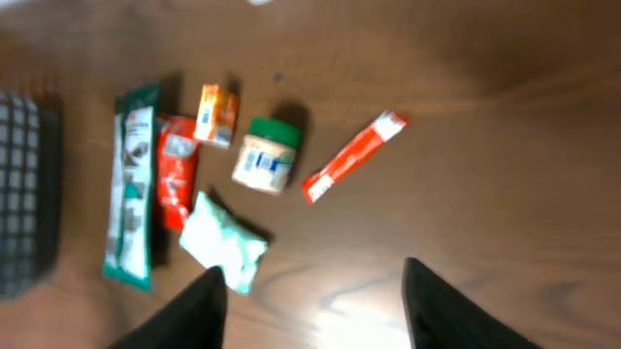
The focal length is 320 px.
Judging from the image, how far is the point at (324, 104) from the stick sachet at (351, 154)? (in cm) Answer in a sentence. The straight-line distance between the point at (324, 104) and the stick sachet at (351, 154) is 8.3 cm.
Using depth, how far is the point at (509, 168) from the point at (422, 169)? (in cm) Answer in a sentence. Measured point to point, the point at (509, 168) and the point at (422, 169) are 8.8 cm apart.
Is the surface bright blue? No, it's brown.
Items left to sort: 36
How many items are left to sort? 36 items
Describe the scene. Several small packaged items lie on a brown wooden surface, including red, white and green-edged packets and a small container with a green lid. A dark basket-like object is partly visible at the left edge. Two dark, blurry gripper fingers show at the bottom.
